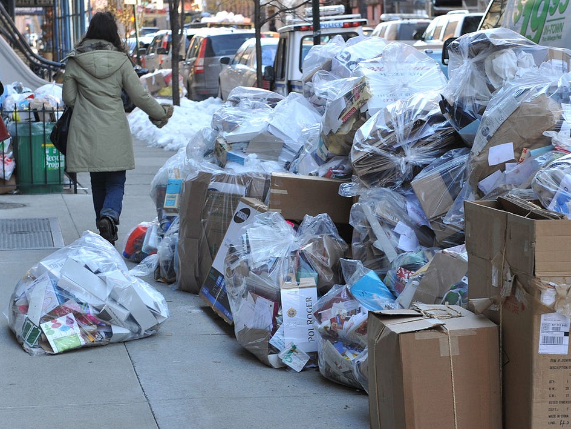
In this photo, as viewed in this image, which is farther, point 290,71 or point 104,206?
point 290,71

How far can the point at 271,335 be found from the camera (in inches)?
201

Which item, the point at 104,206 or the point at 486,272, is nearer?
the point at 486,272

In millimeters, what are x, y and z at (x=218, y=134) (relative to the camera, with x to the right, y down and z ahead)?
(-507, -598, 7339)

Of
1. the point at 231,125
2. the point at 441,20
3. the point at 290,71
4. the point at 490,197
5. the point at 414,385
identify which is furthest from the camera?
the point at 441,20

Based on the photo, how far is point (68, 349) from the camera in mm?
5232

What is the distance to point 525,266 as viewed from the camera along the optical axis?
345 centimetres

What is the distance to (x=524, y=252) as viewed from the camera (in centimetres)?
346

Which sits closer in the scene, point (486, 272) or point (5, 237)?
point (486, 272)

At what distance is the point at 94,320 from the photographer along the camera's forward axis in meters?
5.38

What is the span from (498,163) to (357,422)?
4.64ft

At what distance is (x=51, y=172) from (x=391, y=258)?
6616mm

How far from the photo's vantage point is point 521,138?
4686 millimetres

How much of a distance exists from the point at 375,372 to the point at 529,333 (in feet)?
2.14

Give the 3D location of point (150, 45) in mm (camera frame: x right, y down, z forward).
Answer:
(-4461, -5602, 32369)

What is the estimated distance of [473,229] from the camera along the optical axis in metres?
3.89

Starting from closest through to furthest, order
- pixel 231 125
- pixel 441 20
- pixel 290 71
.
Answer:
1. pixel 231 125
2. pixel 290 71
3. pixel 441 20

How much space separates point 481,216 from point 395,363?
692 mm

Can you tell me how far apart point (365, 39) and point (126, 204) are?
3.84 metres

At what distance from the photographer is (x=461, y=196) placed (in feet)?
16.3

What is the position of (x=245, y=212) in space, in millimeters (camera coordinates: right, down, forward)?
(-246, -13, 5975)

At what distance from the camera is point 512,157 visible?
4.63 metres

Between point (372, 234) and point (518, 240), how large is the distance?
187cm
